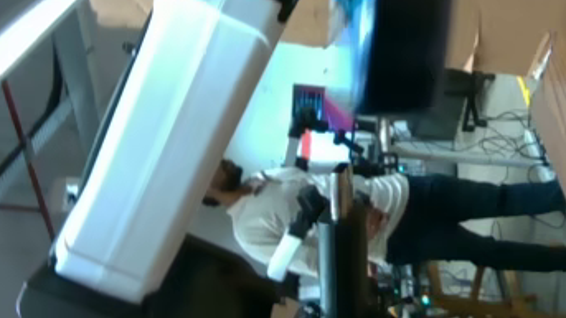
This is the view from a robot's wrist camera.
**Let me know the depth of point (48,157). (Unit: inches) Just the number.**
157.2

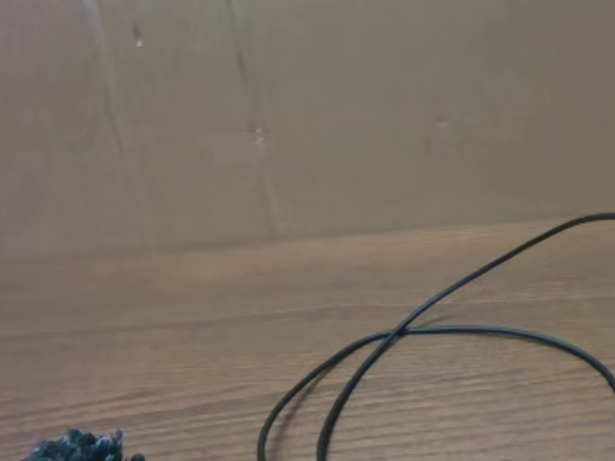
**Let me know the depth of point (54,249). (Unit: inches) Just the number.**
28.7

